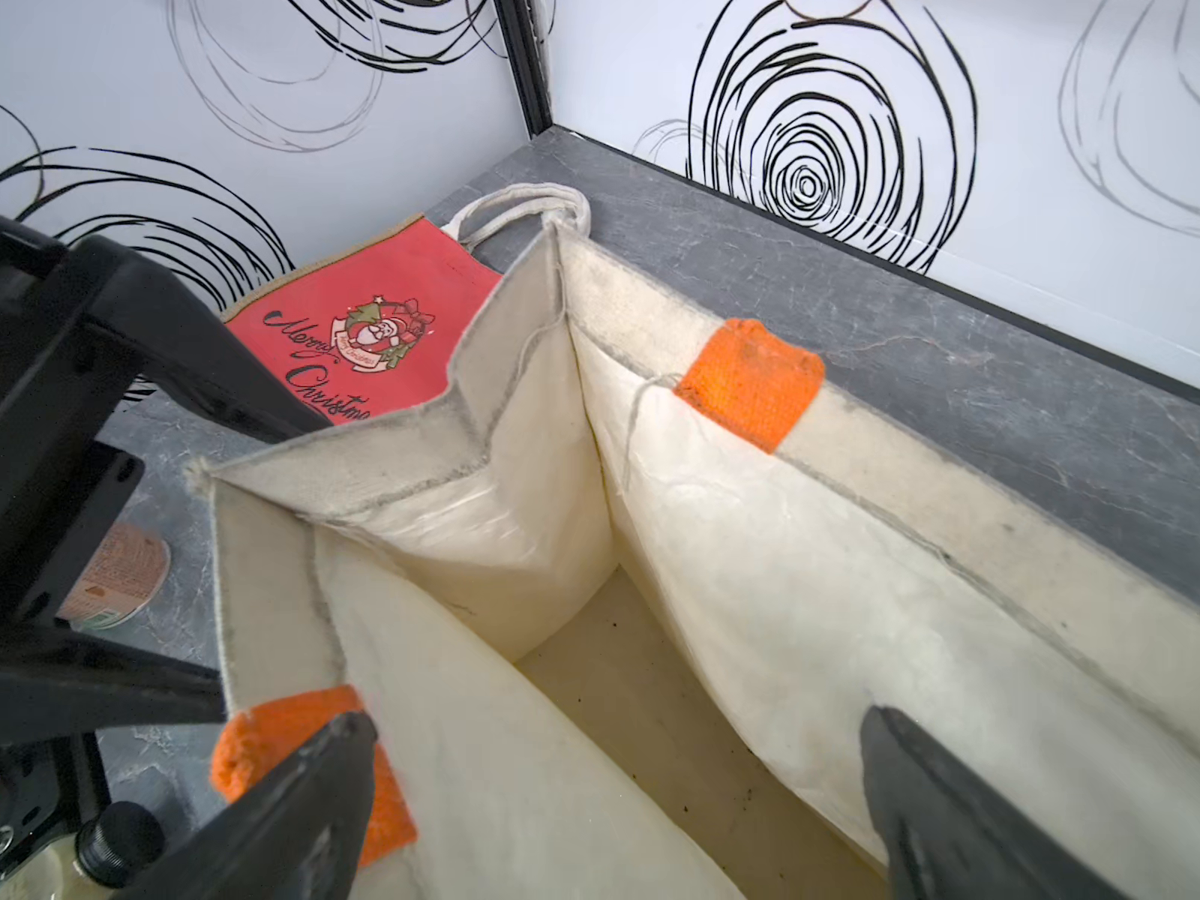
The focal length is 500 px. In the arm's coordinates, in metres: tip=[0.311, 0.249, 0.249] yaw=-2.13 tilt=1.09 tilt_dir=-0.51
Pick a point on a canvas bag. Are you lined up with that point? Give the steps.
Canvas bag: pixel (846, 576)
Spot straight below the gripper: (664, 805)
Offset right in the image: about 0.068 m
Offset up in the image: about 0.052 m
Image right, in the arm's axes = (cos(yaw), sin(yaw)) = (cos(-2.13), sin(-2.13)) = (-0.531, -0.848)
Image up, in the arm's axes = (-sin(yaw), cos(yaw)) = (0.848, -0.531)
Move = offset right * image right + offset up * image up = 0.068 * (-0.531, -0.848) + 0.052 * (0.848, -0.531) = (0.008, -0.085) m
Target = tip + move = (0.311, 0.249) + (0.008, -0.085) = (0.319, 0.164) m
Length of the move = sqrt(0.008^2 + (-0.085)^2) = 0.085 m
Lined up (within 0.02 m)? 0.085 >= 0.02, so no
